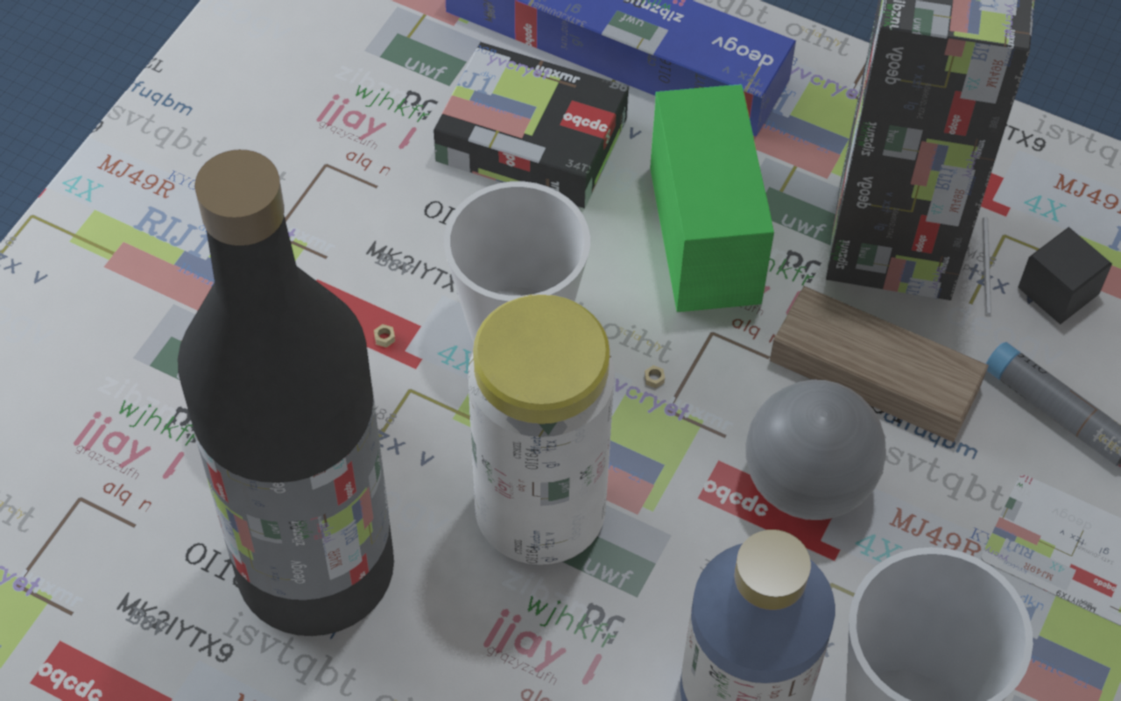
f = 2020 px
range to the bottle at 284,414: 30.8 in
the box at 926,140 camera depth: 37.3 in
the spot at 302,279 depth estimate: 30.3 in
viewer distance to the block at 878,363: 39.5 in
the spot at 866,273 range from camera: 41.1 in
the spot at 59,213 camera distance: 42.3 in
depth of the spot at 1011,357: 39.8 in
